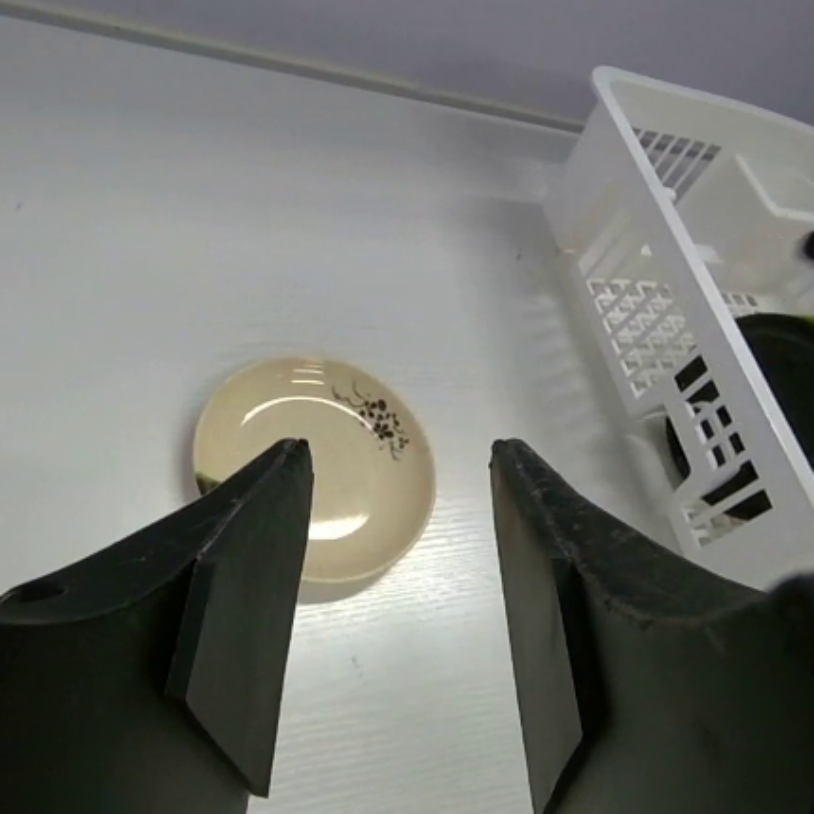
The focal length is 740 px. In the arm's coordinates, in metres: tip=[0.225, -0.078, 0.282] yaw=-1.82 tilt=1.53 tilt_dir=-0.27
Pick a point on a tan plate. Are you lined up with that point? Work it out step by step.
Tan plate: pixel (373, 468)
Going straight down, the gripper lands at: (195, 719)
Error right in the picture ≈ 0.083 m
Error up in the picture ≈ 0.152 m
Picture right, in the arm's axes = (cos(yaw), sin(yaw)) = (cos(-1.82), sin(-1.82)) = (-0.247, -0.969)
Picture up, in the arm's axes = (-sin(yaw), cos(yaw)) = (0.969, -0.247)
Move = error right × picture right + error up × picture up = 0.083 × (-0.247, -0.969) + 0.152 × (0.969, -0.247) = (0.127, -0.118) m
Goal = tip + move = (0.225, -0.078) + (0.127, -0.118) = (0.352, -0.196) m
Length of the move = √(0.127² + (-0.118)²) = 0.173 m
Lined up (within 0.02 m)? 0.173 ≥ 0.02, so no
